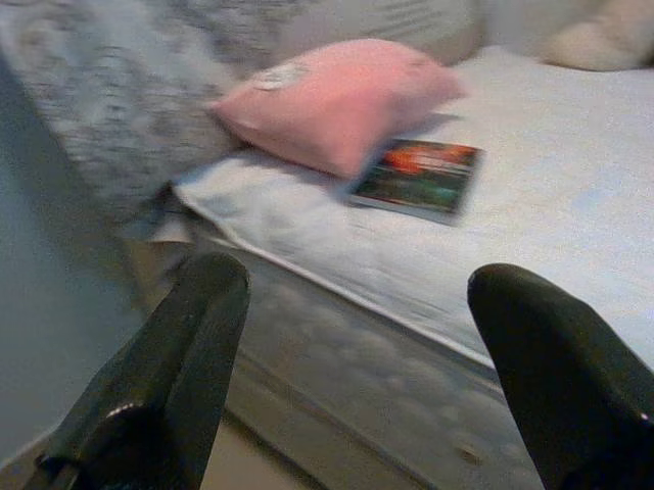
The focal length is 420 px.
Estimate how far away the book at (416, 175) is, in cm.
59.5
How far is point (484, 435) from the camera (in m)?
0.450
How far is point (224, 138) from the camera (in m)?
0.659
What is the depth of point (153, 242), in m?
0.650
